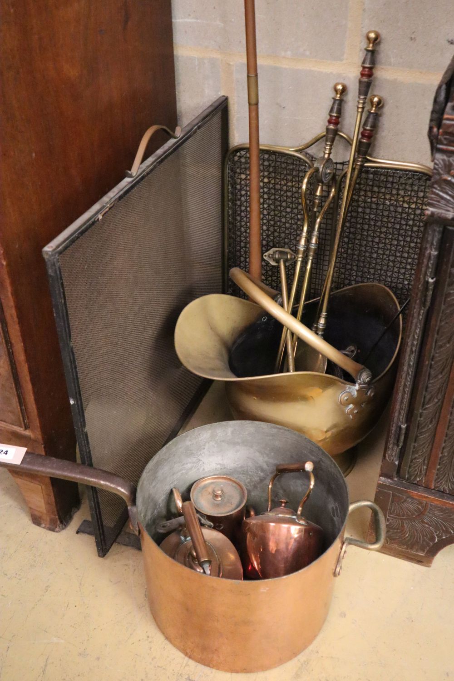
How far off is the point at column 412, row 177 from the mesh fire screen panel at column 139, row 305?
1.8 feet
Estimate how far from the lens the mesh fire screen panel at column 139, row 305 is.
5.5 feet
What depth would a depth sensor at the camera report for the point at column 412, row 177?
5.9 feet
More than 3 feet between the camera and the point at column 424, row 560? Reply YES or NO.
YES
